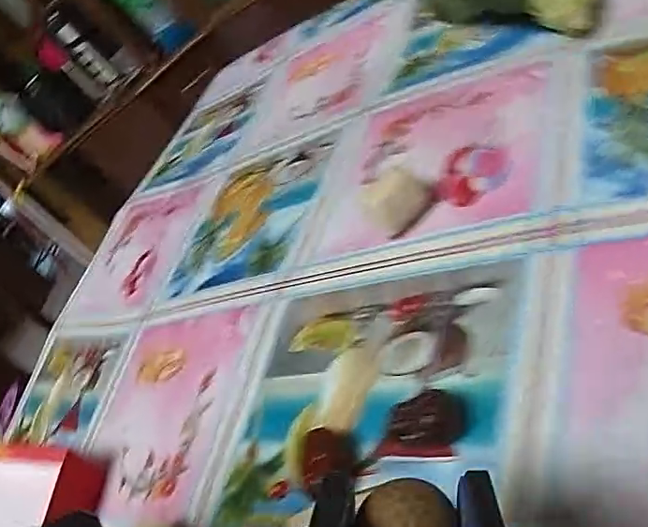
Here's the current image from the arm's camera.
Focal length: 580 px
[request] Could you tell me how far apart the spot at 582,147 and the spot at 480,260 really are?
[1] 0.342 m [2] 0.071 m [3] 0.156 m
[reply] 2
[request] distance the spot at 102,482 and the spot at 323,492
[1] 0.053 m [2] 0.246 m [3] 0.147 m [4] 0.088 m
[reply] 2
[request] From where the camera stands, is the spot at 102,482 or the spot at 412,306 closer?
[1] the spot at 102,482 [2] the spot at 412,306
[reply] 2
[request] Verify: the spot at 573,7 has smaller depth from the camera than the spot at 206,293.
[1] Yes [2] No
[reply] 1
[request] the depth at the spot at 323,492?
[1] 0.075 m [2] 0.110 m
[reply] 2
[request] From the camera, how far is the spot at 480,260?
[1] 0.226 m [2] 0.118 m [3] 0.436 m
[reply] 1
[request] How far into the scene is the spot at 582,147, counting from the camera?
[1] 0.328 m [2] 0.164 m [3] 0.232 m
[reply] 3
